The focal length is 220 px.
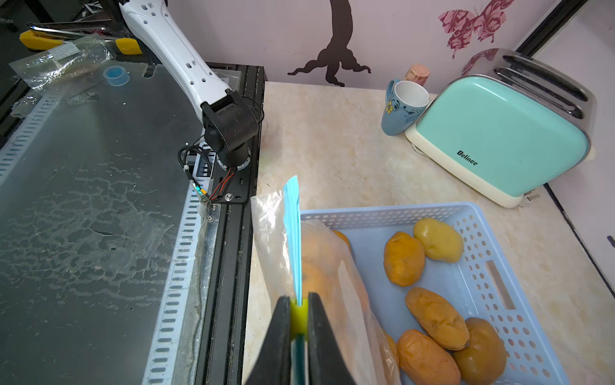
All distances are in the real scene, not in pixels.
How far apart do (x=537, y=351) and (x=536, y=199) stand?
0.36m

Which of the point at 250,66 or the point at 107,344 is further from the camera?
the point at 250,66

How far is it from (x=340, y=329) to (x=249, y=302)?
0.705 feet

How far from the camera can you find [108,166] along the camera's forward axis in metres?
0.44

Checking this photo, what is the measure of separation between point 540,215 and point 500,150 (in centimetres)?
20.9

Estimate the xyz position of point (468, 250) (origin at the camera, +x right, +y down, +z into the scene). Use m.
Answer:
(0.308, 0.110, 0.393)

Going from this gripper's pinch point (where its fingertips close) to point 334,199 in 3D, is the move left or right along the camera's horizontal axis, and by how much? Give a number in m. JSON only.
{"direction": "right", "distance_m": 0.072}

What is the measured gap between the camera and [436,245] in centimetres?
38.1

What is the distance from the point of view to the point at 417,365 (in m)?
0.30

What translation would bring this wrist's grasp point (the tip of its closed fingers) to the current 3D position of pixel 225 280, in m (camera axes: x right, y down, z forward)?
(-0.127, 0.100, 0.271)

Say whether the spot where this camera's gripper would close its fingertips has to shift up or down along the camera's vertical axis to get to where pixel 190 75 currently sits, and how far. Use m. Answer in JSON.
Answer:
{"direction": "up", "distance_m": 0.216}

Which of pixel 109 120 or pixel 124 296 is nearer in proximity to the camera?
pixel 124 296

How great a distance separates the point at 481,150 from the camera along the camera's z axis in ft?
1.45

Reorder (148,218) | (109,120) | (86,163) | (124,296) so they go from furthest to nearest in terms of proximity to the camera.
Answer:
(109,120), (86,163), (148,218), (124,296)

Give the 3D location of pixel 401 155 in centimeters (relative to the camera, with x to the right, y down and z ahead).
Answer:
(25.0, -6.9, 53.1)

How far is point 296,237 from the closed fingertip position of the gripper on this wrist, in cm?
2.9

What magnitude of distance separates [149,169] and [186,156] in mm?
76

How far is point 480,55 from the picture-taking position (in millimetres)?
455

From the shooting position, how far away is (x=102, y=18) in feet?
1.99

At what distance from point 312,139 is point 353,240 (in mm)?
243

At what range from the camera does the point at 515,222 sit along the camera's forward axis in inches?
18.59

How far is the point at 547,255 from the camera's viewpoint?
1.455 ft

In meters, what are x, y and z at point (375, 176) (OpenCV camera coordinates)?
(0.174, -0.018, 0.494)

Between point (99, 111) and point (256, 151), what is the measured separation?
37.9cm

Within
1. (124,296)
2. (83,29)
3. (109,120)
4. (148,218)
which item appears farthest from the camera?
(83,29)

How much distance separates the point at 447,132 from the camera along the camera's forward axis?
46.8cm

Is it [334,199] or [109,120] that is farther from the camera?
[109,120]
